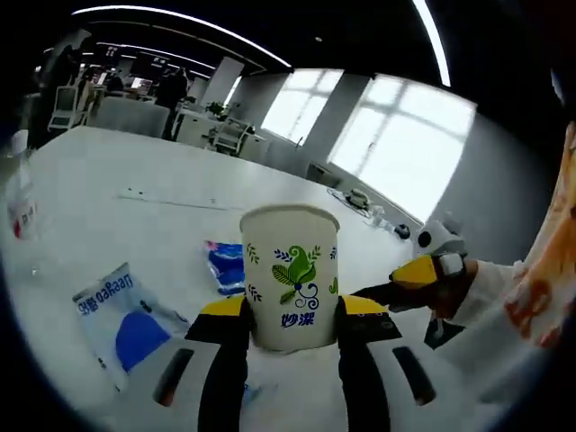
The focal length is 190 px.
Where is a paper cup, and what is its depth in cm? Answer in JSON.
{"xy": [291, 269], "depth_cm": 9.2}
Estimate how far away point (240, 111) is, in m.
4.84
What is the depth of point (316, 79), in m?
3.18
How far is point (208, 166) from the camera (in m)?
0.68
